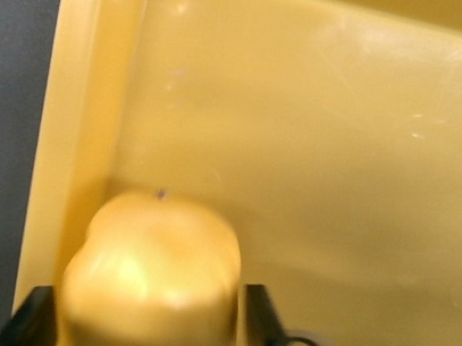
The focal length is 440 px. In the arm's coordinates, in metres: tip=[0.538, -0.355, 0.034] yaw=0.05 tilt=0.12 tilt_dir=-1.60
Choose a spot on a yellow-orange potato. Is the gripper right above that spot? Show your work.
Yellow-orange potato: at (153, 276)
Spot straight below the gripper: (150, 323)
Gap right in the picture ≈ 0.003 m
Gap up in the picture ≈ 0.029 m
Picture right, in the arm's axes = (cos(yaw), sin(yaw)) = (cos(0.05), sin(0.05)) = (0.999, 0.050)
Picture up, in the arm's axes = (-sin(yaw), cos(yaw)) = (-0.050, 0.999)
Move = gap right × picture right + gap up × picture up = 0.003 × (0.999, 0.050) + 0.029 × (-0.050, 0.999) = (0.002, 0.029) m
Goal = tip + move = (0.538, -0.355) + (0.002, 0.029) = (0.540, -0.326) m
Length of the move = √(0.002² + 0.029²) = 0.029 m
Lined up (within 0.02 m)? 0.029 ≥ 0.02, so no
